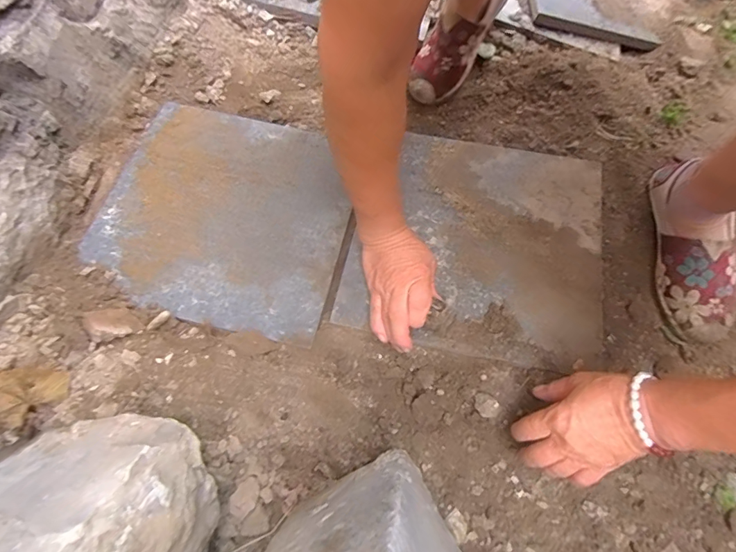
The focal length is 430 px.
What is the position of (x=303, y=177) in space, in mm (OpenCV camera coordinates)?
(-88, -133, 577)

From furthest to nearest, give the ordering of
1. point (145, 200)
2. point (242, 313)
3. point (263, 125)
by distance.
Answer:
point (263, 125)
point (145, 200)
point (242, 313)

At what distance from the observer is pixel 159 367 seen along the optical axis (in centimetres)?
42.9

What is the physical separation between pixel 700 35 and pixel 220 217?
2.786ft

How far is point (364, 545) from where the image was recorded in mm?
235

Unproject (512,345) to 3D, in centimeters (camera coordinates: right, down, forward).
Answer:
(15.9, 7.7, 47.0)

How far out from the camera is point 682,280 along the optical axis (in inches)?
19.40

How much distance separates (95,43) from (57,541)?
1.808ft

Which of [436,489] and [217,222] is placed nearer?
[436,489]

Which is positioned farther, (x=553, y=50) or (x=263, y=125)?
(x=553, y=50)

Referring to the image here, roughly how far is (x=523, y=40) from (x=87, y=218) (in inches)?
27.82

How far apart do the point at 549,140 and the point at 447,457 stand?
47.4 centimetres

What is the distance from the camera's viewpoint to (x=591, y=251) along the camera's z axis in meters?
0.53

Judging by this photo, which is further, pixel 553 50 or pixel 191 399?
pixel 553 50

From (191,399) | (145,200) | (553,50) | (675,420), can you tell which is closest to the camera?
(675,420)

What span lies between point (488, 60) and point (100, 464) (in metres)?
0.73

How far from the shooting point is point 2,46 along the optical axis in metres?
0.42

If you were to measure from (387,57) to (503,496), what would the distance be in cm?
42.5

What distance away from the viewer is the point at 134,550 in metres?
0.28

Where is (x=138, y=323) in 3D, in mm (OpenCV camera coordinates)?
(-250, 52, 463)

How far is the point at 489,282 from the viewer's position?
1.664 ft

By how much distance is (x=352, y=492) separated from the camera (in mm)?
350

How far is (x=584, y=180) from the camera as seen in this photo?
57.4 cm
